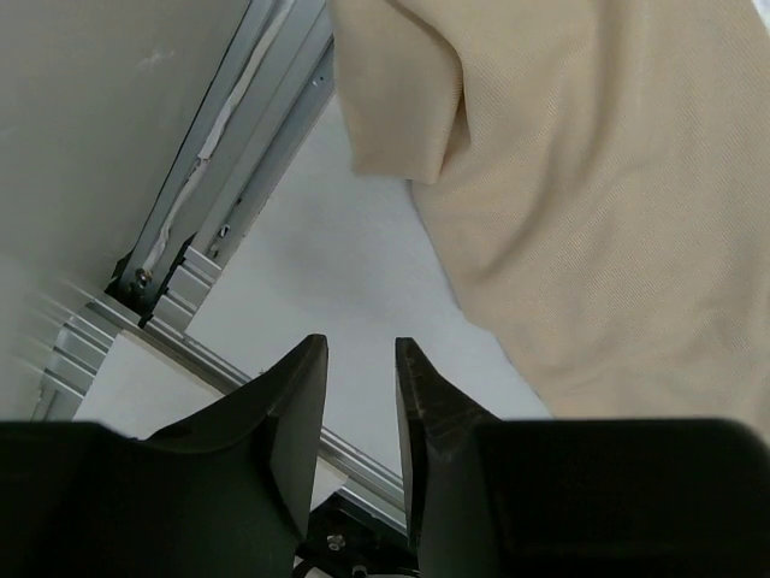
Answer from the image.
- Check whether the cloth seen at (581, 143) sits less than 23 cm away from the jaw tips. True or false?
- true
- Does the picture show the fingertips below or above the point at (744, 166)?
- below
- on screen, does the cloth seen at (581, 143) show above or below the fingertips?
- above
